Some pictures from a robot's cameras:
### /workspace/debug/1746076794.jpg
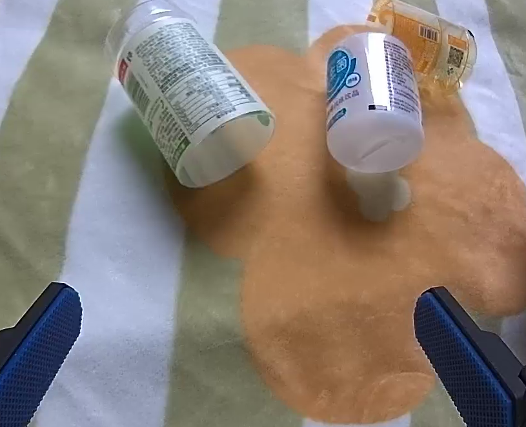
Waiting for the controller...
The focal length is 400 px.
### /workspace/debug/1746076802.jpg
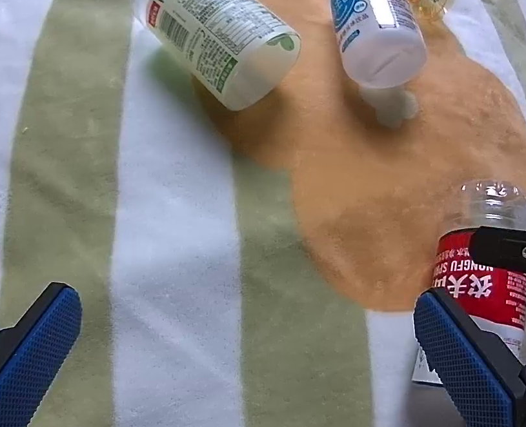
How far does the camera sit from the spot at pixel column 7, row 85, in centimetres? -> 22.3
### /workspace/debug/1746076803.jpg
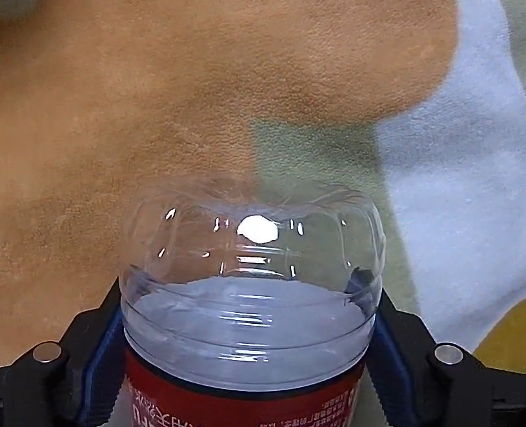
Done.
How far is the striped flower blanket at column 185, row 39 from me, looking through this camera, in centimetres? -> 10.0
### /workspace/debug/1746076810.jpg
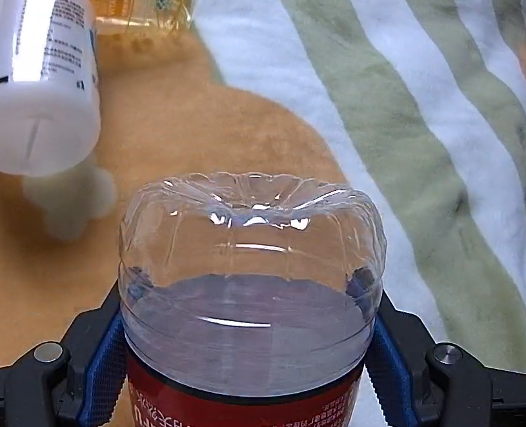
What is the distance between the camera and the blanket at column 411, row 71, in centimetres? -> 27.8
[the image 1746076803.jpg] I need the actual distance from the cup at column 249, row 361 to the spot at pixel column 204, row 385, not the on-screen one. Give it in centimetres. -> 1.1
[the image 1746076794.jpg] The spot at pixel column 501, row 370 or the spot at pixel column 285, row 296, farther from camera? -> spot at pixel column 285, row 296
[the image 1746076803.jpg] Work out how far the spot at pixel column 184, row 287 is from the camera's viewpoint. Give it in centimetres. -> 8.0
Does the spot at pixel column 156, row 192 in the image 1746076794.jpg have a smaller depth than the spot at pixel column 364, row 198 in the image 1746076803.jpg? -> No.
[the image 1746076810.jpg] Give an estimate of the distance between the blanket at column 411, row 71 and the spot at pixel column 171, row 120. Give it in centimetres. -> 19.3
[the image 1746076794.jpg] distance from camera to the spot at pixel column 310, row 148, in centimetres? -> 25.5
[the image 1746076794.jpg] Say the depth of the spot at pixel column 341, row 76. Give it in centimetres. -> 23.0
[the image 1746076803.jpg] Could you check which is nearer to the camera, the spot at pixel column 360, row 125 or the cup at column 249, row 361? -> cup at column 249, row 361
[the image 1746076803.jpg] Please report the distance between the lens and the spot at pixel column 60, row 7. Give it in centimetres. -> 9.0
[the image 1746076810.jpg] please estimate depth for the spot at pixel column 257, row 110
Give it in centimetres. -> 20.8
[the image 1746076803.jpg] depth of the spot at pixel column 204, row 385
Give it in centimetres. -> 7.6
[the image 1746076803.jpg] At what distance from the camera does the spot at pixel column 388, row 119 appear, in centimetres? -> 12.0
